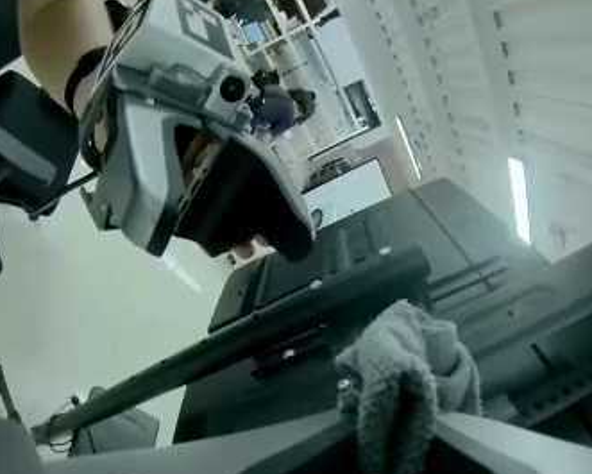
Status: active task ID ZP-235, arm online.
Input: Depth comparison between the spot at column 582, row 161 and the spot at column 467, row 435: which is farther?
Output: That's the spot at column 582, row 161.
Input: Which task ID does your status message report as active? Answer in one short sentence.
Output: The active task ID is ZP-235.
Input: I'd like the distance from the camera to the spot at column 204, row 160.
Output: The camera is 20.1 cm from the spot at column 204, row 160.
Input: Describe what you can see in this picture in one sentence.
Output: A tilted indoor view shows a grey cloth at the tips of a gripper in front of a dark panel-like structure, with another robotic gripper at the upper left and a cluttered room with a person in the background.
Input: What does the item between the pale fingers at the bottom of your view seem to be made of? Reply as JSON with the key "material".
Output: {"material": "fabric"}
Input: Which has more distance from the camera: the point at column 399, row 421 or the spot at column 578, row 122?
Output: The spot at column 578, row 122 is further.
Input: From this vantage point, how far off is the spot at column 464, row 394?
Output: The spot at column 464, row 394 sits about 8.5 cm away.
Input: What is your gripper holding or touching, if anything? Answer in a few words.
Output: A grey fuzzy cloth
